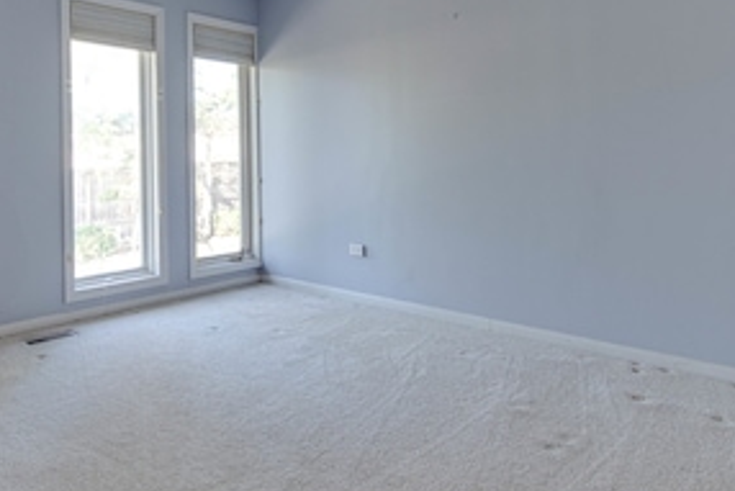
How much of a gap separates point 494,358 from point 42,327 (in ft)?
9.15

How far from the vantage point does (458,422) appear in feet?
8.93

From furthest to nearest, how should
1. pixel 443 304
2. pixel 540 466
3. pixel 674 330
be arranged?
pixel 443 304 > pixel 674 330 > pixel 540 466

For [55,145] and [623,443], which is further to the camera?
[55,145]

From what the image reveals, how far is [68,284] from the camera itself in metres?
3.94

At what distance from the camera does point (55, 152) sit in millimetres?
3757

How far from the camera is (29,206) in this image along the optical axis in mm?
3681

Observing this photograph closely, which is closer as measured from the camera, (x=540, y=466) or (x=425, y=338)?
(x=540, y=466)

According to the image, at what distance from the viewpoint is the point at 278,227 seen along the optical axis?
513 centimetres

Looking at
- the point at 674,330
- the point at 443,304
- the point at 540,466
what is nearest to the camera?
the point at 540,466

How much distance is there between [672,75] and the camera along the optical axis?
3179 mm

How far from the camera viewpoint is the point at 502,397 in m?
3.00

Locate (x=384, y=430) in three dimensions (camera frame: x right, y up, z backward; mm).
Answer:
(43, -726, -2621)

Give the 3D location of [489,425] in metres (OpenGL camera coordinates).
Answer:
(0.48, -0.71, -2.71)

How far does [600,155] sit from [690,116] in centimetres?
47

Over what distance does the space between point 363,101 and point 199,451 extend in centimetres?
283

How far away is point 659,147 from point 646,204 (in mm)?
300

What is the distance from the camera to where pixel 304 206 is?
16.1 ft

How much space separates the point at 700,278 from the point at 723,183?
1.58 ft

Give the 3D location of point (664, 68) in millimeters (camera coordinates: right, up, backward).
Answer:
(1489, 936, -3194)

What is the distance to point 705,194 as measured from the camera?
3.17m

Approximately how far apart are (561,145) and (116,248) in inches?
123

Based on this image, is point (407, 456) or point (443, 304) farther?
point (443, 304)
